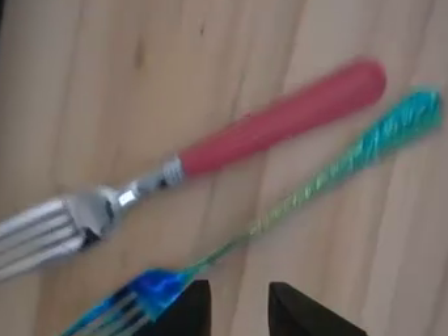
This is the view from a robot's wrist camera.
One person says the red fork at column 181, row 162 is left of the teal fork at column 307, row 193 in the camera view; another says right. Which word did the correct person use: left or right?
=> left
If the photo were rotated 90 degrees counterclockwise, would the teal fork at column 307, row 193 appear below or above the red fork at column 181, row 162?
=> above
